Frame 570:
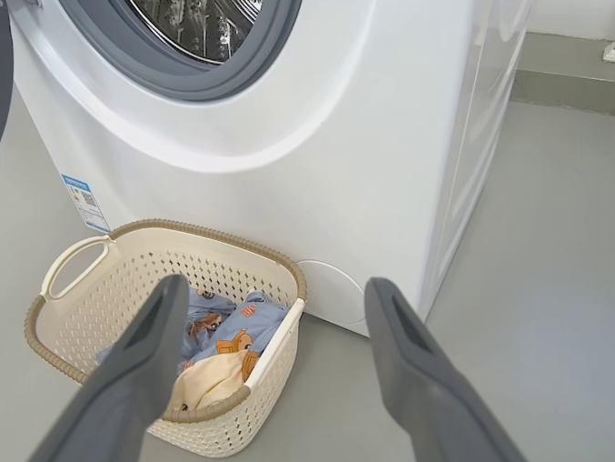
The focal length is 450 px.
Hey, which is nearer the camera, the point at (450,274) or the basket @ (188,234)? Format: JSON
{"answer": "basket @ (188,234)"}
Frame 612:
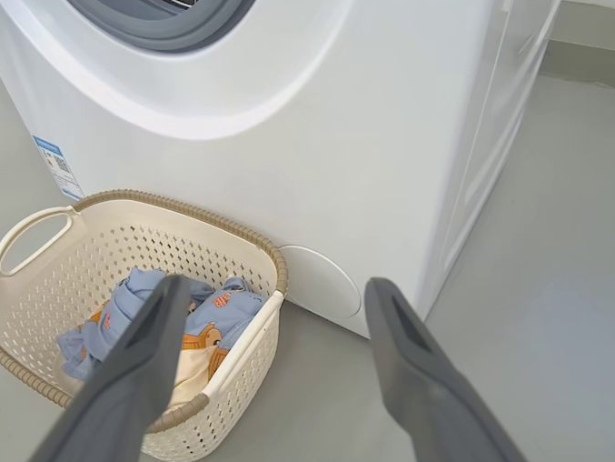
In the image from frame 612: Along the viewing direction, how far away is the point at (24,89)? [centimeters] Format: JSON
{"answer_cm": 52.5}
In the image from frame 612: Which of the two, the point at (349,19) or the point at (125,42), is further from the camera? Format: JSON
{"answer": "point at (125,42)"}
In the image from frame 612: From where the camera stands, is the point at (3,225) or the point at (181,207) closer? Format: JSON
{"answer": "point at (181,207)"}
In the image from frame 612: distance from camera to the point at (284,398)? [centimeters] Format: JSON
{"answer_cm": 45.3}
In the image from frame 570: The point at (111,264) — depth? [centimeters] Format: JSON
{"answer_cm": 55.1}
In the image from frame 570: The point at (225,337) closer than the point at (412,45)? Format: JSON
{"answer": false}
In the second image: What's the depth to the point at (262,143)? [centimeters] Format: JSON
{"answer_cm": 37.1}
